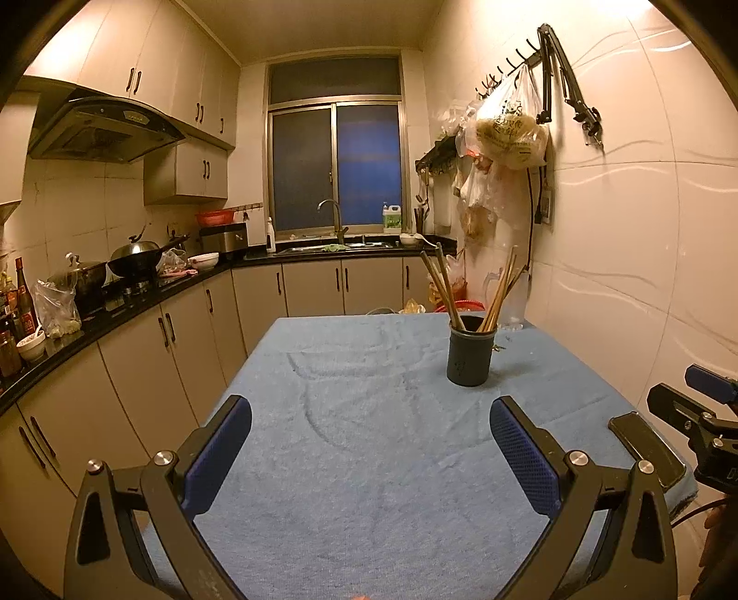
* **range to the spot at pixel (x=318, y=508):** 9.3 inches
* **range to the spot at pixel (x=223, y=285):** 60.6 inches
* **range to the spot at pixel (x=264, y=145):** 73.8 inches
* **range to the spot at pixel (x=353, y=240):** 81.1 inches
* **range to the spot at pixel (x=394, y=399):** 16.5 inches
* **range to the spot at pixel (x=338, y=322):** 29.0 inches
